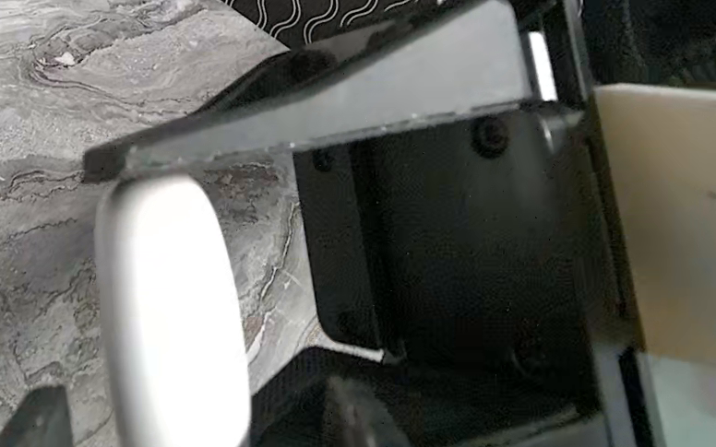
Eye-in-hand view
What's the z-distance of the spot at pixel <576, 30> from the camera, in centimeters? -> 14.3 cm
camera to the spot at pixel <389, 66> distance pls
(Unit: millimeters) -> 112 mm
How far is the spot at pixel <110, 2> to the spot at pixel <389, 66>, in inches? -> 26.6 in
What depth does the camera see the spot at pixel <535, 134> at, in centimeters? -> 13.1 cm
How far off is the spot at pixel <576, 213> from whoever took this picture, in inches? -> 5.3 in
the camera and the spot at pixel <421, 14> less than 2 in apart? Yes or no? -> no
